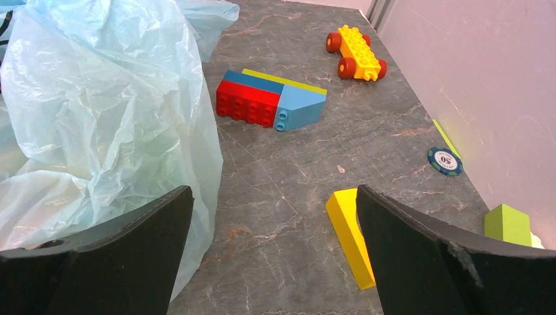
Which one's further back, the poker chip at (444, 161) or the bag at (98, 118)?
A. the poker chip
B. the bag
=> A. the poker chip
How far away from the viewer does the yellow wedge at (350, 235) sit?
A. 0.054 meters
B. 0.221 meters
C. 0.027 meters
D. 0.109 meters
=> B. 0.221 meters
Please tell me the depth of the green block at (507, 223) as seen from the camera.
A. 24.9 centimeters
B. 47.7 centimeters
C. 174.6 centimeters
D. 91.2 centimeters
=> A. 24.9 centimeters
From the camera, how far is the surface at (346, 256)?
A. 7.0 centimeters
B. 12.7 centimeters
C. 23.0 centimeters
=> C. 23.0 centimeters
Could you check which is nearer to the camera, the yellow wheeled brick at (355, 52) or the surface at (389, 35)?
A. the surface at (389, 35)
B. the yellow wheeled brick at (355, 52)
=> B. the yellow wheeled brick at (355, 52)
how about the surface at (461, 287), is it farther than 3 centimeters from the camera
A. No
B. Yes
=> B. Yes
